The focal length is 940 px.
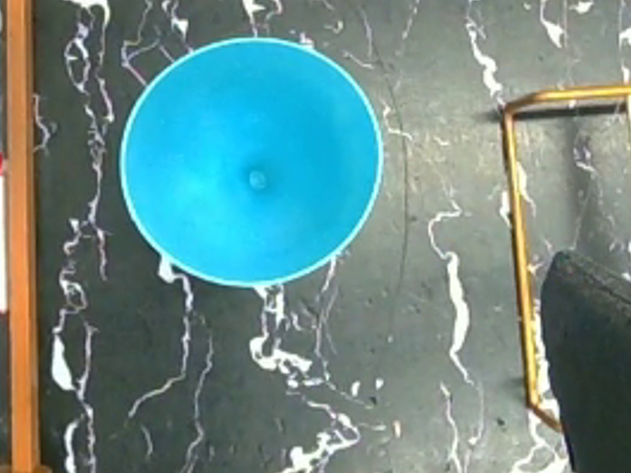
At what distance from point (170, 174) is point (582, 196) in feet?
0.737

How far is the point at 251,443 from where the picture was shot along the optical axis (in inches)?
18.44

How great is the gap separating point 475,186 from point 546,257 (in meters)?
0.050

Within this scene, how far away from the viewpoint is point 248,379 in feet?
1.535

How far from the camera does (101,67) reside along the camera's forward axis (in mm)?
463

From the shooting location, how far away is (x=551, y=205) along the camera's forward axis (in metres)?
0.473

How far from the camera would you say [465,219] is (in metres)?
0.471

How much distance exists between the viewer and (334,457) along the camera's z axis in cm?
47.0

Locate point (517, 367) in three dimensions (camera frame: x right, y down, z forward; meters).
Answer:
(0.099, 0.063, 0.473)

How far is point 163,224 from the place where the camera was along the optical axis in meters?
0.322

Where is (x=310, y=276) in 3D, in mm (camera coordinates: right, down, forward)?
(-3, 19, 468)

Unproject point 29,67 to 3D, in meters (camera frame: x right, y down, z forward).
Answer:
(-0.140, -0.083, 0.446)

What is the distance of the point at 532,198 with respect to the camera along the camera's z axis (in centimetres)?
47.2

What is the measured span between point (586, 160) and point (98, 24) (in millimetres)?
256

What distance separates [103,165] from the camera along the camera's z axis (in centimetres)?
46.3

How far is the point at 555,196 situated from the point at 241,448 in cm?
20.0

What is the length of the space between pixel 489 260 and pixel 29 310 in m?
0.224

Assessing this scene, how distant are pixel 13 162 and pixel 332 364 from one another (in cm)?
18.3
